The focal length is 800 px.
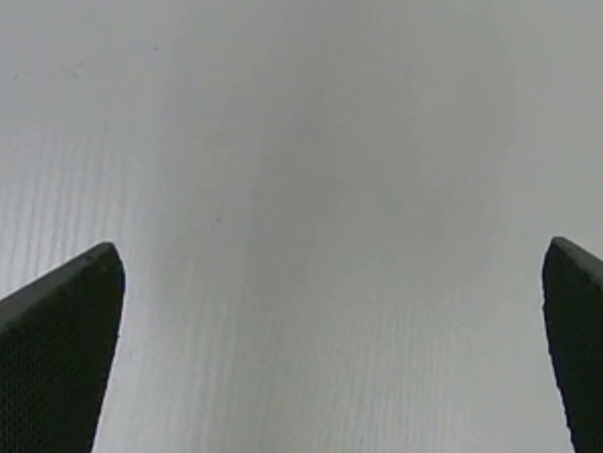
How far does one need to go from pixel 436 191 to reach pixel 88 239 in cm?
15.1

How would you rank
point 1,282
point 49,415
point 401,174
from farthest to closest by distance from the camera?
point 401,174, point 1,282, point 49,415

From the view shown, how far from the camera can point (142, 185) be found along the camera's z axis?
33.5 centimetres

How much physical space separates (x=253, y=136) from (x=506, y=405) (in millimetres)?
165

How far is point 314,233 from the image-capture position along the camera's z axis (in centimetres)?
34.6

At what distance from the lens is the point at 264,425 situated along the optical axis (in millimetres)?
343

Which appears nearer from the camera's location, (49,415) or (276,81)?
(49,415)

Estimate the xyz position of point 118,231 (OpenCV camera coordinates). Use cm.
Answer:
(-7.6, 0.2, 33.3)

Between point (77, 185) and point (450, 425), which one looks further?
point (450, 425)

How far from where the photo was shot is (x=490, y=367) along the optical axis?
35.9 cm

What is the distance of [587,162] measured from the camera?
0.365 meters

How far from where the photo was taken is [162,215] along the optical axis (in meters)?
0.336

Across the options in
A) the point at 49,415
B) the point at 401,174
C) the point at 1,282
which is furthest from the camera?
the point at 401,174

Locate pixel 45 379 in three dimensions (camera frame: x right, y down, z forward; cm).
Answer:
(-3.6, 2.1, 11.4)

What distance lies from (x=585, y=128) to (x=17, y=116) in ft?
0.830

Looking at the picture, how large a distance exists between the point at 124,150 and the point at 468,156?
5.95 inches

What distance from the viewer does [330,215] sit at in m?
0.347

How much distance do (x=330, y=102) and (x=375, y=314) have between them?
0.312 feet

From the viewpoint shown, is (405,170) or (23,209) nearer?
(23,209)

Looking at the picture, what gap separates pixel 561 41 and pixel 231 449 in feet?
0.775

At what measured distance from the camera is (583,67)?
0.364 meters

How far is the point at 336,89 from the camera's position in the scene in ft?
1.137

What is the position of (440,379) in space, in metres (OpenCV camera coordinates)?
(0.061, 0.067, 0.355)
